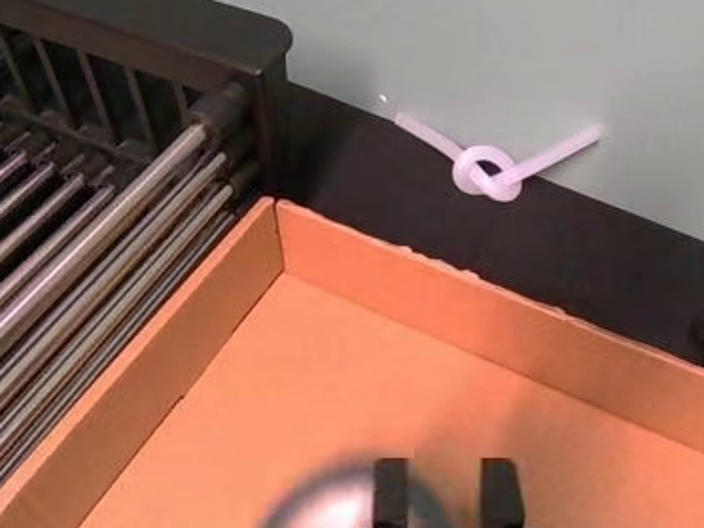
Measure how far the spot at pixel (585, 521) and the spot at pixel (93, 250) are from each other. I need it in metres.
=> That's roughly 0.171 metres.
What is the distance between the camera and the spot at pixel (682, 275)? I need it in metres.
=> About 0.295 metres.
Estimate how far from the lens the spot at pixel (345, 269) is. I need it in metres.
=> It's 0.281 metres away.
distance the spot at pixel (345, 269) and the spot at pixel (61, 27)
I need it in metres.
=> Close to 0.138 metres.
